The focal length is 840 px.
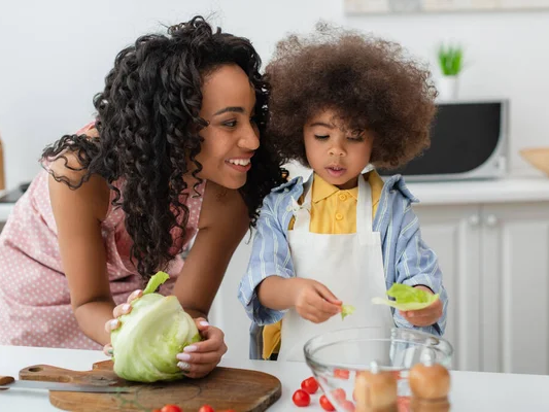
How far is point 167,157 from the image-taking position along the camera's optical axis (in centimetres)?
148

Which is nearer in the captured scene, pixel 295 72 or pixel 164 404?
pixel 164 404

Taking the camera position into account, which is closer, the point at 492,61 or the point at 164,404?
the point at 164,404

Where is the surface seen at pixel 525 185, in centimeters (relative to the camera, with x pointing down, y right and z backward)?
(-6, 81, -270)

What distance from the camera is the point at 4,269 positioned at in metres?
1.91

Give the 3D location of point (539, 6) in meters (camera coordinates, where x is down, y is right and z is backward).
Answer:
(-0.71, 0.95, -2.99)

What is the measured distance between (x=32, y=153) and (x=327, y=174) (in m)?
1.89

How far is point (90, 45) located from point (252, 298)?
6.09ft

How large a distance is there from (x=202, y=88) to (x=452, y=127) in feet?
4.80

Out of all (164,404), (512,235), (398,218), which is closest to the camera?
(164,404)

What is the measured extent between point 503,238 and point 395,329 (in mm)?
1692

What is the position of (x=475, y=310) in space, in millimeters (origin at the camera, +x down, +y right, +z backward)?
(341, 655, -2728)

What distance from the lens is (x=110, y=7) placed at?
9.83 ft

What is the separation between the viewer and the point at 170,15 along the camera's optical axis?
117 inches

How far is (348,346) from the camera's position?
108 cm

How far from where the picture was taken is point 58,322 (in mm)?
1868

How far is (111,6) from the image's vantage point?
2.99 meters

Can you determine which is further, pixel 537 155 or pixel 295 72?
pixel 537 155

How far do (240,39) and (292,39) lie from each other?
0.42ft

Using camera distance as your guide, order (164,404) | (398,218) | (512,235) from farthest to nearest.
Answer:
1. (512,235)
2. (398,218)
3. (164,404)

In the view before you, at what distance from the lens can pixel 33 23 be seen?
119 inches

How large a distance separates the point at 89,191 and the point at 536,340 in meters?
1.75

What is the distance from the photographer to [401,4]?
298cm
